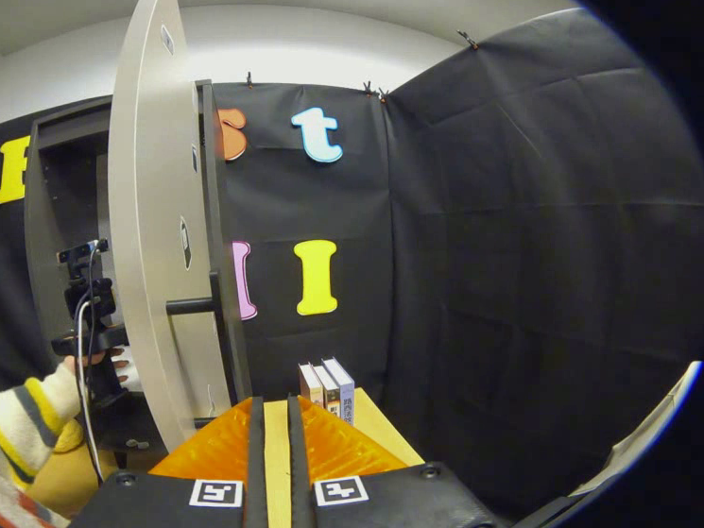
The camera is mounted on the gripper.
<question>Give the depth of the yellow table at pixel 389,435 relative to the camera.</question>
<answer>63.4 centimetres</answer>
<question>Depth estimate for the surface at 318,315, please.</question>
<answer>108.6 centimetres</answer>
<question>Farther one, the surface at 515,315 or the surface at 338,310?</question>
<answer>the surface at 338,310</answer>
